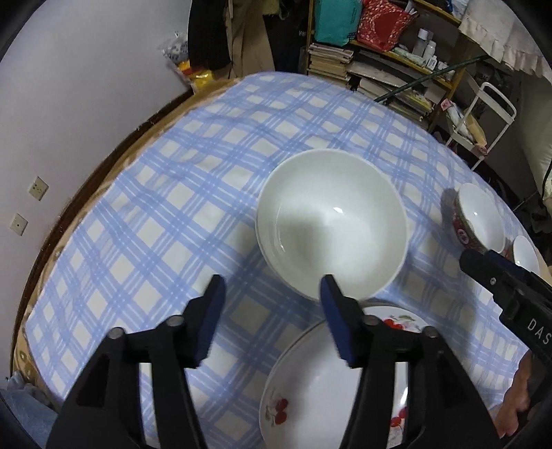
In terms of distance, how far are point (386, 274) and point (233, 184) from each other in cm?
18.8

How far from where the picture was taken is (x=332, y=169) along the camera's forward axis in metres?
0.193

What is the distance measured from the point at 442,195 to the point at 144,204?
0.433 metres

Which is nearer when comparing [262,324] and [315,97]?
[262,324]

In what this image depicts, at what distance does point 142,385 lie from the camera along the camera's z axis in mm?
146

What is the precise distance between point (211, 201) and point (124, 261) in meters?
0.131

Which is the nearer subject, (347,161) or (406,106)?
(347,161)

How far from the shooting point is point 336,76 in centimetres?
77.9

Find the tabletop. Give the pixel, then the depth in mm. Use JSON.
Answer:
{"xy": [155, 207], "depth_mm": 238}

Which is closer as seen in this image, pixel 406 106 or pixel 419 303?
pixel 419 303

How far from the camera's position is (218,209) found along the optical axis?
0.233m

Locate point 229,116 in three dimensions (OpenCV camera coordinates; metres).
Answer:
(-0.073, -0.179, 0.314)

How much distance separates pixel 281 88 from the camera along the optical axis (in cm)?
36.0

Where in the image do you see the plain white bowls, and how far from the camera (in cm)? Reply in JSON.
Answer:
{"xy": [331, 225], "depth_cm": 20.6}

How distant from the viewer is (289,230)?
19.1cm

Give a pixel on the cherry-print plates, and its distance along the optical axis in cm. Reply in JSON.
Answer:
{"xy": [310, 390], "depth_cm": 15.6}

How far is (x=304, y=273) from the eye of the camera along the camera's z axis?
0.178 meters

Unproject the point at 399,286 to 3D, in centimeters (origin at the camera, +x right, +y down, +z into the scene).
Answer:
(14.0, 6.8, 19.9)

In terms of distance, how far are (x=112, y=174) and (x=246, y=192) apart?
26.4cm

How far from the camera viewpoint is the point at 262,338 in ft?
0.590
